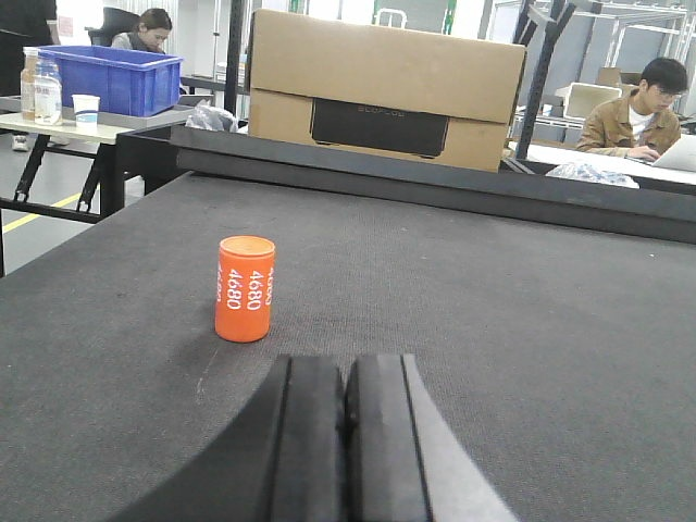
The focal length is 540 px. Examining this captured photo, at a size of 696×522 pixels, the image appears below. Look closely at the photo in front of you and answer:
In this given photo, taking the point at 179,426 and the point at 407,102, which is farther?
the point at 407,102

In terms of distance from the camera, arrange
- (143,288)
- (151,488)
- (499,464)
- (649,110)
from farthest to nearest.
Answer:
(649,110) → (143,288) → (499,464) → (151,488)

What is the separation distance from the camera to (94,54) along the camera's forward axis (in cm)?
189.7

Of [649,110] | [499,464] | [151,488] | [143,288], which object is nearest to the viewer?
[151,488]

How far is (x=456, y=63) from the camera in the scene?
928mm

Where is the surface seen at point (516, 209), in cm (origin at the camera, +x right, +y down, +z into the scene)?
(31.9, -5.2, 97.2)

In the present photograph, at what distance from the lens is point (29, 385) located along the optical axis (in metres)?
0.371

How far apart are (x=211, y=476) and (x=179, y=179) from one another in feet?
3.078

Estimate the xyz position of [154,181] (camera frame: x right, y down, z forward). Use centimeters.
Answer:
(-50.6, -15.7, 148.4)

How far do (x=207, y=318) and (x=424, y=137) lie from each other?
618 mm

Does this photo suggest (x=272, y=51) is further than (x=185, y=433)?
Yes

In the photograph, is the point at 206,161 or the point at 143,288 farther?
the point at 206,161

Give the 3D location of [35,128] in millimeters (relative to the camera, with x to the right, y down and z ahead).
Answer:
(-803, -289, 1430)

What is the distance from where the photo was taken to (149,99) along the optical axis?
165.3cm

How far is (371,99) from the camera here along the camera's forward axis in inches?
37.37

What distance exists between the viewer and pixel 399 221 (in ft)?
2.834

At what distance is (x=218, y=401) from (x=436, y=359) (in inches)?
7.56

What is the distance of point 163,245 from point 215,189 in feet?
0.918

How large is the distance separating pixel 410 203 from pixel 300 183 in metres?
0.204

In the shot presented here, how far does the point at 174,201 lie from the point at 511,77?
603mm

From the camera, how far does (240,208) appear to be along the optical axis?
2.700ft

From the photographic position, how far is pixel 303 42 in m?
0.922

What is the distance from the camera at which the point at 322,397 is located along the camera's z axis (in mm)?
95
